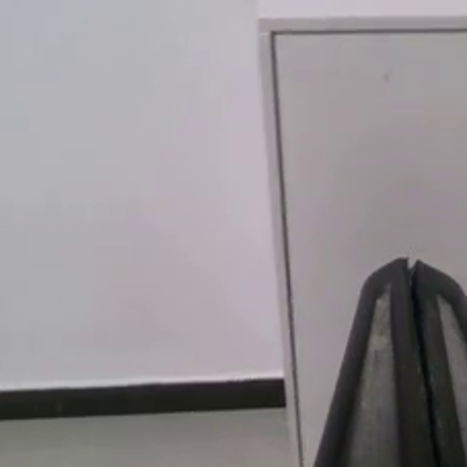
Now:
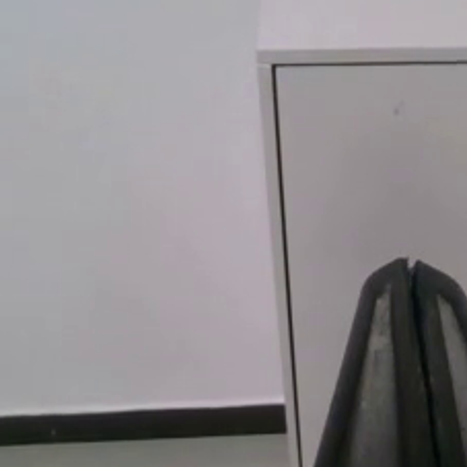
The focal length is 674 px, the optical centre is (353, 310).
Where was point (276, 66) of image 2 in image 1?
[275, 34]
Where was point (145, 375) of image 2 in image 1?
[148, 350]
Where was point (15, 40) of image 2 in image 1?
[26, 20]
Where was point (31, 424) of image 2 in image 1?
[39, 399]
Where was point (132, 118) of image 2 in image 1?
[137, 96]
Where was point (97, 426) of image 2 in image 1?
[102, 401]
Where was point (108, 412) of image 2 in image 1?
[112, 386]
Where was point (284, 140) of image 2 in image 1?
[283, 104]
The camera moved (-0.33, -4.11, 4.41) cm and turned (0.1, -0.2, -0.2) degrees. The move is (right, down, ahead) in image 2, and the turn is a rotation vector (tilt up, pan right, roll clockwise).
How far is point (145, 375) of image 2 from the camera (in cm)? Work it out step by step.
Match in image 1: (148, 350)
Lens distortion: small
With the camera's turn undone = (148, 350) rotated by (-0.1, 0.2, 0.2) degrees = (150, 350)
Shift in y = 350 - 375 = -25 px
Pixels from centre = 350 - 310 = 40 px
Depth = (focal length · move down - pixels from centre · move ahead) / shift = (674 · (-4.11) - 40 · 4.41) / (-25) = (-2770.14 - 176.4) / (-25) = -2946.54 / (-25) = 117.9 cm
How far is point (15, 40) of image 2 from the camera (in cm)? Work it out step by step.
Match in image 1: (26, 20)
Lens distortion: small
With the camera's turn undone = (26, 20) rotated by (-0.1, 0.2, 0.2) degrees = (30, 21)
Shift in y = 21 - 40 = -19 px
Pixels from centre = 21 - 310 = -289 px
Depth = (focal length · move down - pixels from centre · move ahead) / shift = (674 · (-4.11) - (-289) · 4.41) / (-19) = (-2770.14 - (-1274.49)) / (-19) = -1495.65 / (-19) = 78.7 cm
